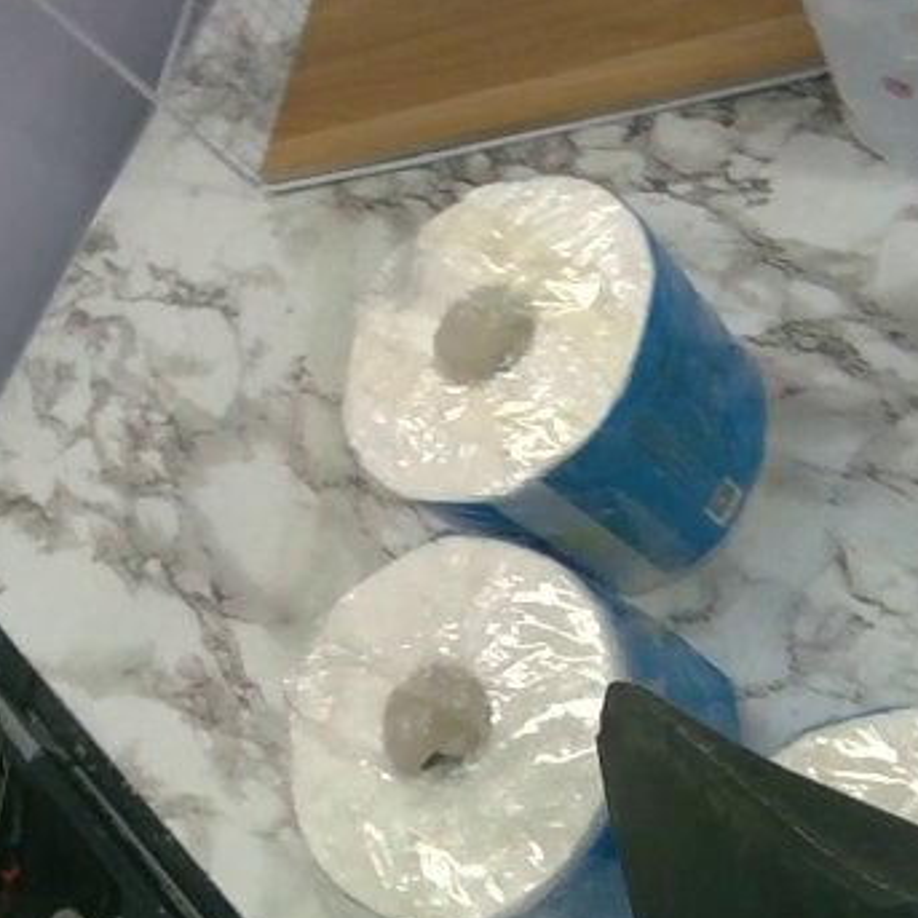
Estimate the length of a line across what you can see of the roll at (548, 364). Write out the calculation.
Physical size ≈ 14.2 cm
Endpoints: (366, 293), (762, 449)
Size in the image = √((762 - 366)² + (449 - 293)²) = 426 px
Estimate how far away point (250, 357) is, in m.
0.55
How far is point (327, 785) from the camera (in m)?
0.30
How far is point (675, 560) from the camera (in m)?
0.35
